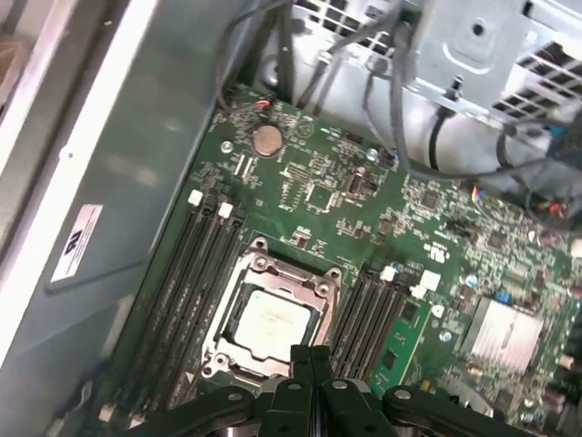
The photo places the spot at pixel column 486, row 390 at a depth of 10.3 in.
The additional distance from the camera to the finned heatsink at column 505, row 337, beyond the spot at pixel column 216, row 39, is 2.1 in.
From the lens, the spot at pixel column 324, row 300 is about 9.6 in away.
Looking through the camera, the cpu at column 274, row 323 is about 9.5 in away.
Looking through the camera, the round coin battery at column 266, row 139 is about 9.5 in away.
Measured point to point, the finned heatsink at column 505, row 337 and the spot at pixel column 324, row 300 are 5.2 in apart.
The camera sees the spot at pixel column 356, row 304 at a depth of 9.8 in.
